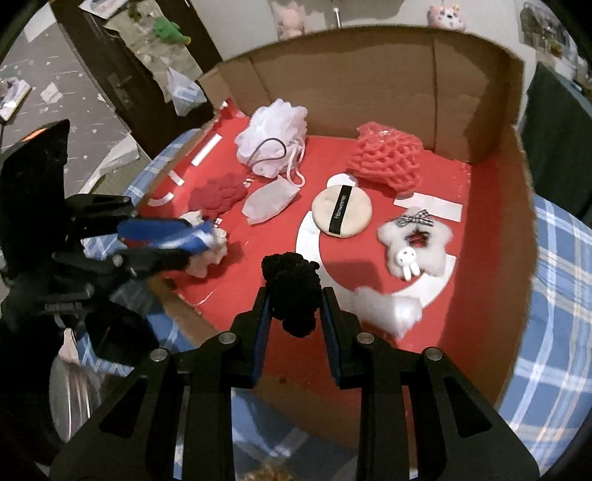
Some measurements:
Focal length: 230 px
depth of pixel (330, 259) 18 centimetres
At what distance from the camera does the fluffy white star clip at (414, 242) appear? 15 centimetres
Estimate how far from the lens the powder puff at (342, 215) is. 19 centimetres
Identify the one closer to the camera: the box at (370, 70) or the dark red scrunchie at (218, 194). The box
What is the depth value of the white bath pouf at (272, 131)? 22 centimetres
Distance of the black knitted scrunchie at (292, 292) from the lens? 10 centimetres
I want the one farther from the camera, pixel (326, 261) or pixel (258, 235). Pixel (258, 235)
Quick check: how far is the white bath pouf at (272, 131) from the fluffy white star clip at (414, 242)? 17 centimetres
